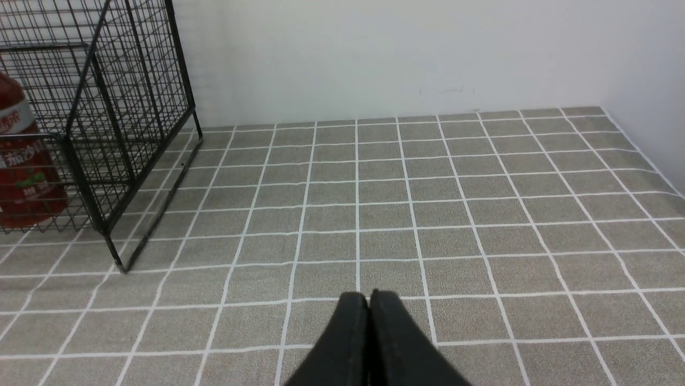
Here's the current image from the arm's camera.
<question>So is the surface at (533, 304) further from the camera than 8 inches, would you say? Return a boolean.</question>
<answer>True</answer>
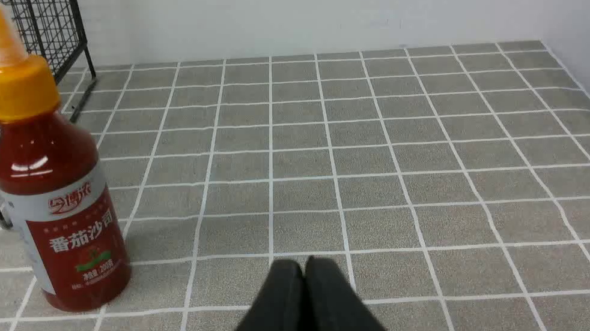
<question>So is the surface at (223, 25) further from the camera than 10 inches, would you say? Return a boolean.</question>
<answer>True</answer>
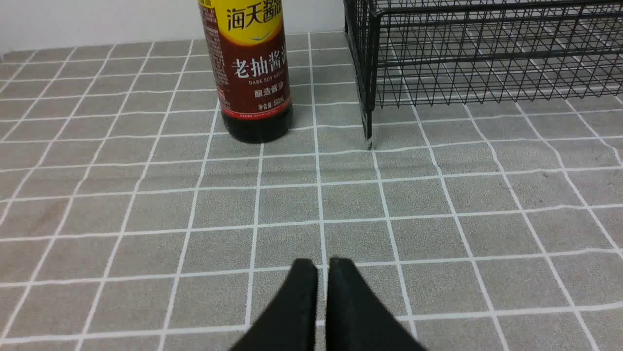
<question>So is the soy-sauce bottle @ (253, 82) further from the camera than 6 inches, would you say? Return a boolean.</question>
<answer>True</answer>
